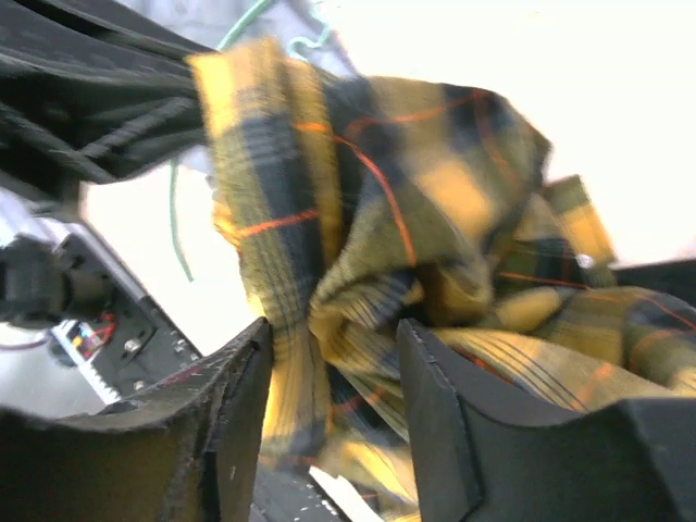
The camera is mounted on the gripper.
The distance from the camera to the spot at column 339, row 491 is 439 millimeters.
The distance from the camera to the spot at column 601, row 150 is 410 millimeters.
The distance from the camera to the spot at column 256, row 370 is 112 millimeters.
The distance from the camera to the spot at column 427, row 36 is 476 millimeters.
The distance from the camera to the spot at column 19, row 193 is 160 millimeters.
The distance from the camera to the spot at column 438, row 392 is 88 millimeters.
